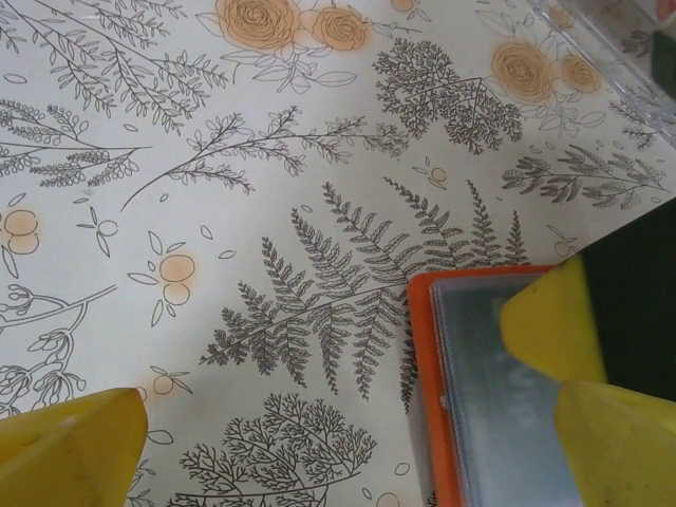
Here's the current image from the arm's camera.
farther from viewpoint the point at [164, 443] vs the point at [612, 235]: the point at [164, 443]
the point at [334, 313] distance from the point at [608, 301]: 101 mm
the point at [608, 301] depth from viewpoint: 95 mm
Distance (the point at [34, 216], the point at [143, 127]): 54 mm
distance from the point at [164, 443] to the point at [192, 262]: 66 mm
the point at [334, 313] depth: 171 mm
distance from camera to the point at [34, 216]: 153 mm
